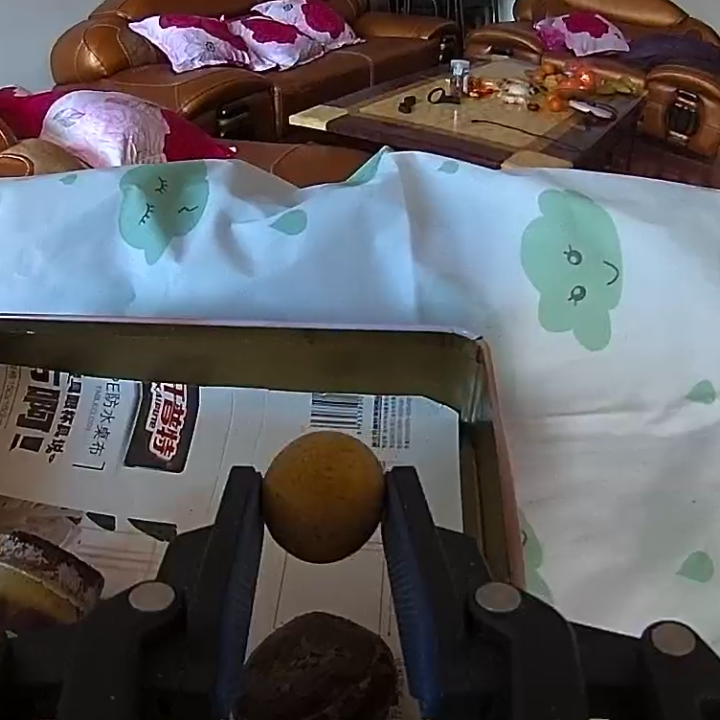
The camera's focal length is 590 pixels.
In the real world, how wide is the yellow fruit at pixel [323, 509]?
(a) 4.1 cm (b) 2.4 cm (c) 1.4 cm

b

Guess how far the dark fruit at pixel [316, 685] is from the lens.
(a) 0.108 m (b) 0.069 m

a

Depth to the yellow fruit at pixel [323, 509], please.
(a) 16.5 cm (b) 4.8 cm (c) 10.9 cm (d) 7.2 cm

c

